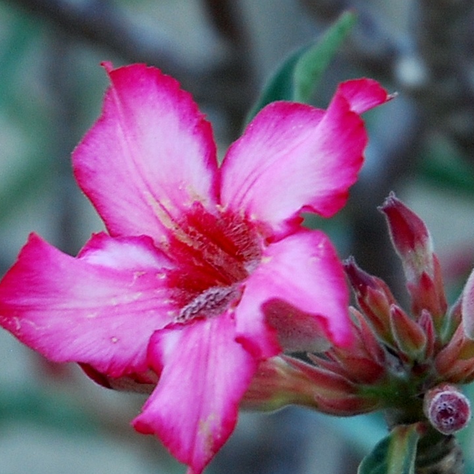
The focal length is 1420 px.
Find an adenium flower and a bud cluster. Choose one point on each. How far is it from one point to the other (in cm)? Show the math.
Adenium flower: pixel (194, 253), depth ≈ 22.7 cm
Bud cluster: pixel (434, 330), depth ≈ 22.9 cm
Offset in the image plane ≈ 4.1 cm
Depth offset = 22.9 - 22.7 = 0.2 cm
Straight-line distance = √(offset in the image plane² + depth offset²) = √(4.1² + 0.2²) = 4.1 cm
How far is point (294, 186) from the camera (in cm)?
21.0
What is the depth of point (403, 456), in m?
0.219
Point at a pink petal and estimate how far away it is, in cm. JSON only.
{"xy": [86, 301], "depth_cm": 21.3}
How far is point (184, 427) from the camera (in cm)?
19.8
